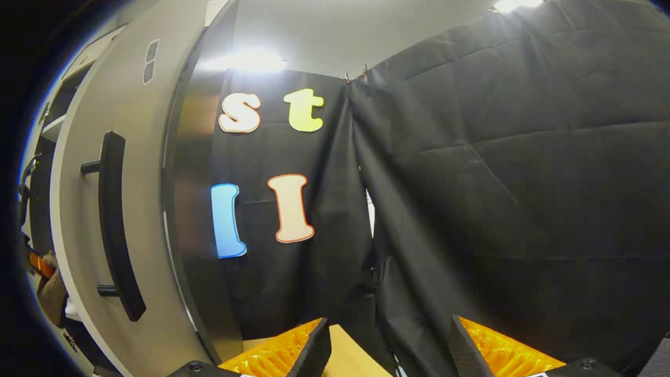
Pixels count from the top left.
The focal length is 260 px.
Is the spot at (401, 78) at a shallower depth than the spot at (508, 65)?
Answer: nope
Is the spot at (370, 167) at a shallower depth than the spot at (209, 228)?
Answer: nope
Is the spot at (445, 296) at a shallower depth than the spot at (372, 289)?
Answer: yep
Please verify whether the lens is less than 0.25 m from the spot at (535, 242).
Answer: nope
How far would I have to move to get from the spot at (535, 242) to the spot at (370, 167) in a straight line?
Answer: 0.712 m
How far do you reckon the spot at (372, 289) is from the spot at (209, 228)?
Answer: 0.768 m
